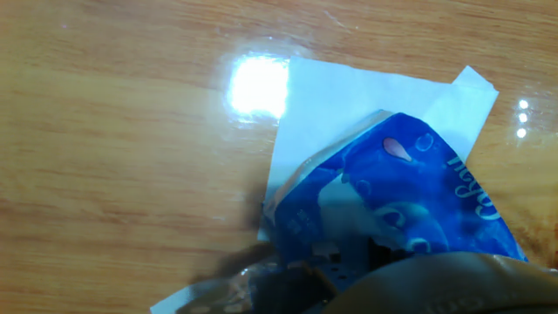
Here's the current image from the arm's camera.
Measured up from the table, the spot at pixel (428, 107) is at 0 in.
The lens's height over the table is 10 in.
